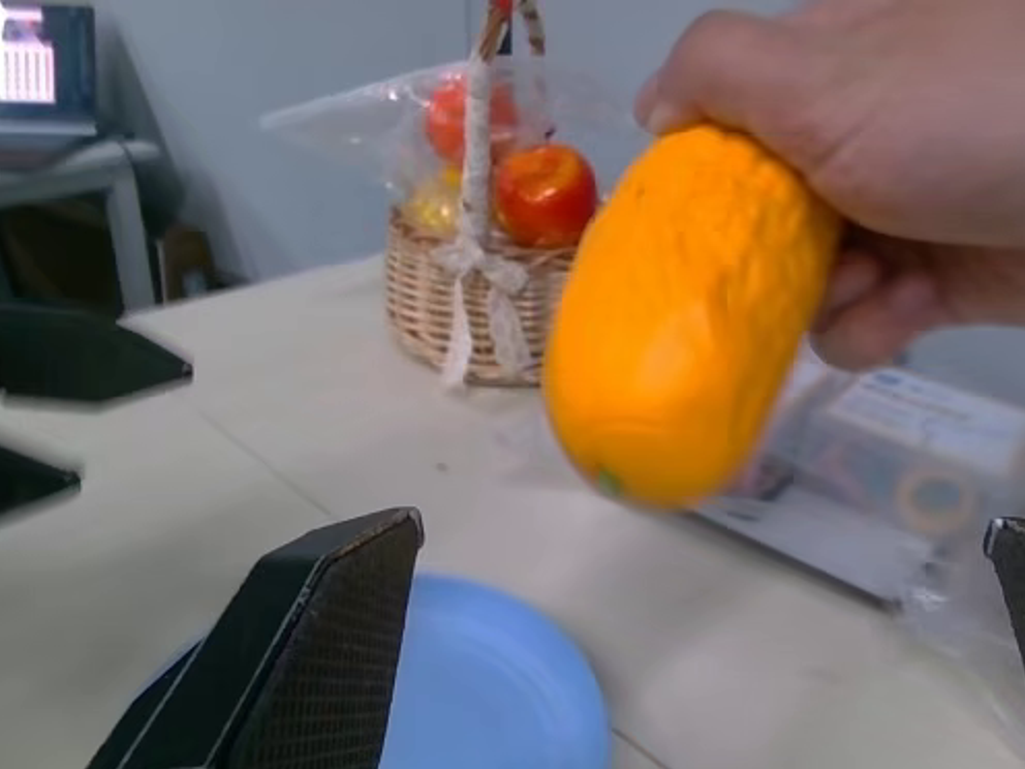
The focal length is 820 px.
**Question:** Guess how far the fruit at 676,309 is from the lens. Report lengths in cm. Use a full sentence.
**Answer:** Looking through the camera, the fruit at 676,309 is about 14.1 centimeters away.

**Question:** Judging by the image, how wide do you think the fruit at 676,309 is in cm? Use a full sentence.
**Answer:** The span of the fruit at 676,309 from edge to edge is 4.6 centimeters.

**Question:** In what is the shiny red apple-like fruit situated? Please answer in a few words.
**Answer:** In a wicker basket

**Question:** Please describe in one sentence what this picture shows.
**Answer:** A hand holds an elongated orange fruit above a pale table on which there are a blue plate, a wicker basket of fruit and some plastic-wrapped items, with dark gripper parts visible at the edges of the view.

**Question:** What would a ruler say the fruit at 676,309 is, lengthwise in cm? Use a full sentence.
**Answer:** The length of the fruit at 676,309 is about 7.2 centimeters.

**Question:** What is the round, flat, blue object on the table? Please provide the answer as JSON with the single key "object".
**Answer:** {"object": "plate"}

